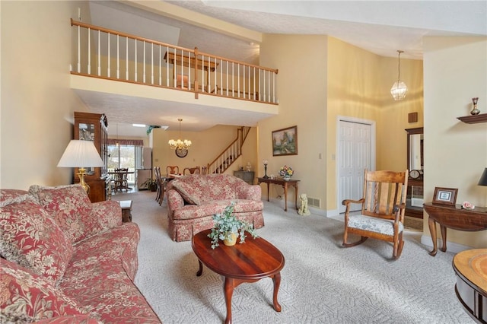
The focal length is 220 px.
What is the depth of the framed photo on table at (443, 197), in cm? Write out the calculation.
Edges: (433, 194), (457, 197)
Physical size ≈ 28.8 cm
Apparent size = sqrt((457 - 433)^2 + (197 - 194)^2) = 24 px
Distance from the camera = focal length * physical size / apparent size = 220 * 28.8 / 24 = 264.0 cm
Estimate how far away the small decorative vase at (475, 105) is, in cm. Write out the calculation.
Edges: (473, 97), (475, 114)
Physical size ≈ 20.2 cm
Apparent size = sqrt((475 - 473)^2 + (114 - 97)^2) = 17 px
Distance from the camera = focal length * physical size / apparent size = 220 * 20.2 / 17 = 261.4 cm
